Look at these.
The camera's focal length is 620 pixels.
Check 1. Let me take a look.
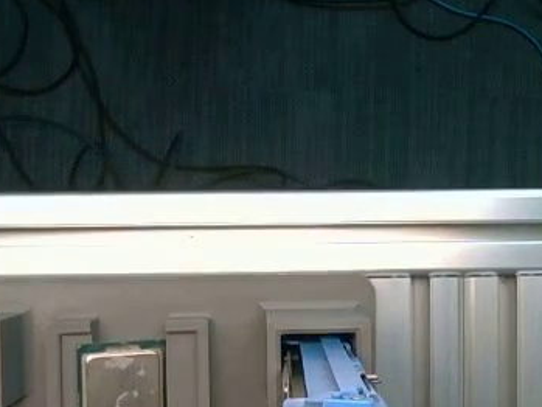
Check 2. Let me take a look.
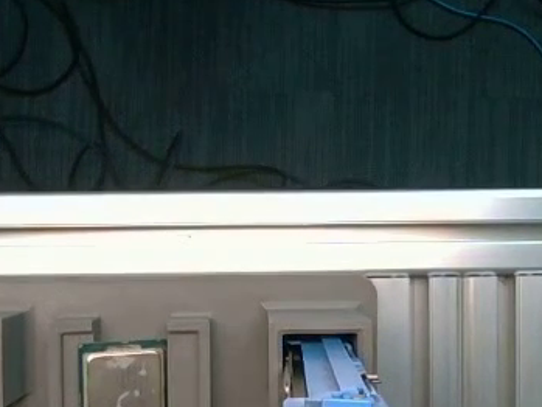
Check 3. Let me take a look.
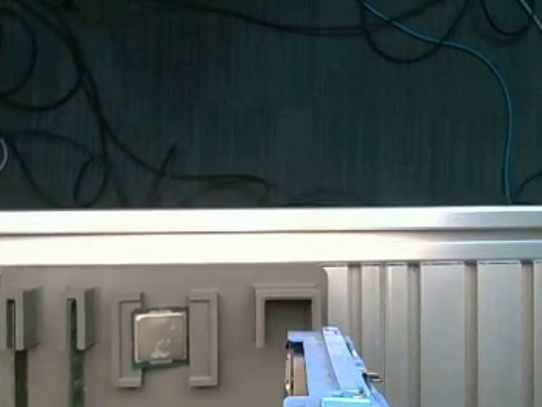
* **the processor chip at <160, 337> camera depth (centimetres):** 38.4
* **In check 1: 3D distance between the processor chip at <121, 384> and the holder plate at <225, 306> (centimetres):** 5.3
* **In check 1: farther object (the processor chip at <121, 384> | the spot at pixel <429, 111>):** spot at pixel <429, 111>
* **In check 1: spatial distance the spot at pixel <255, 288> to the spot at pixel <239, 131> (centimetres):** 87.2
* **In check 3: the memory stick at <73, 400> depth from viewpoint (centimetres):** 37.7
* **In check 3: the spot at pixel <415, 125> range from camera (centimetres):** 126.2
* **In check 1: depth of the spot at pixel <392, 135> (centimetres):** 111.6
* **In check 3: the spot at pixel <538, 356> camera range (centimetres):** 40.5
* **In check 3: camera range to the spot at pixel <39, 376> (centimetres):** 38.8
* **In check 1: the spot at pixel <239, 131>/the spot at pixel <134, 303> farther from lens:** spot at pixel <239, 131>
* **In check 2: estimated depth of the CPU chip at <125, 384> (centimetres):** 25.0
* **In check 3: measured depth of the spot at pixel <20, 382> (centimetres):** 38.4
